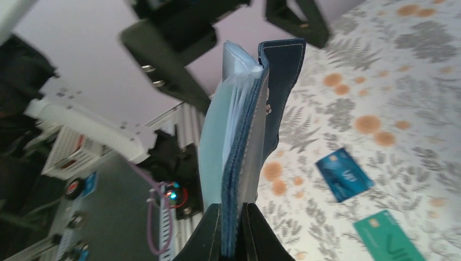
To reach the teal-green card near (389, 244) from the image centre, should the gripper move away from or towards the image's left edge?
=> Away from.
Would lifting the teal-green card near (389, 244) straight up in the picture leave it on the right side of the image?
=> Yes.
